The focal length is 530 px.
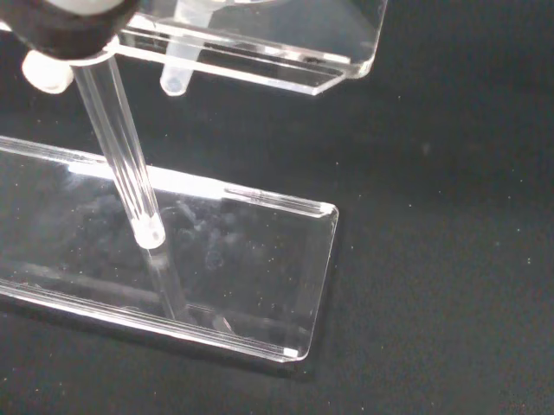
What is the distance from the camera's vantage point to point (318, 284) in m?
0.29

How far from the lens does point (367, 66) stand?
0.398ft

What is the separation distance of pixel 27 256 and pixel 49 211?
3.0 centimetres

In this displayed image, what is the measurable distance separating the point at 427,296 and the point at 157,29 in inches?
8.35

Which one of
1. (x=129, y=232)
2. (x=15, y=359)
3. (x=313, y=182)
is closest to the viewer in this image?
(x=15, y=359)

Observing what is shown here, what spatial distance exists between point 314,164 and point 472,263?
111 mm

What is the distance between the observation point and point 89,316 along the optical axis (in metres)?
0.27

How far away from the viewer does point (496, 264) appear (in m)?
0.30

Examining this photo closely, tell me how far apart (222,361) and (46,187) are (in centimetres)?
15.3

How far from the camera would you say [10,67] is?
15.04 inches

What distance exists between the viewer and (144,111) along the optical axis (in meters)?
0.36

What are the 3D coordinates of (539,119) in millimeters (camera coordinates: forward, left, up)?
(365, -178, 61)

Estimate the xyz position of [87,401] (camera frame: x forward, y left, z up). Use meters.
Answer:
(0.250, 0.090, -0.091)

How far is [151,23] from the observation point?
127 mm

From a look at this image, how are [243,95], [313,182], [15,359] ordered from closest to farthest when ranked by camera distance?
[15,359], [313,182], [243,95]

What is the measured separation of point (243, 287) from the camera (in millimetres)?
284

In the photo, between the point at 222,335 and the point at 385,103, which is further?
the point at 385,103

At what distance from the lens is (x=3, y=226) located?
0.30m

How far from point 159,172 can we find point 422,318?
0.579 ft

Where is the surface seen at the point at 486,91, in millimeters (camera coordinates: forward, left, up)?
(380, -147, 84)

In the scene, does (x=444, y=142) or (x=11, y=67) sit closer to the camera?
(x=444, y=142)

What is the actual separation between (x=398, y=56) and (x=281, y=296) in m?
0.22

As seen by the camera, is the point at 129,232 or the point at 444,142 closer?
the point at 129,232
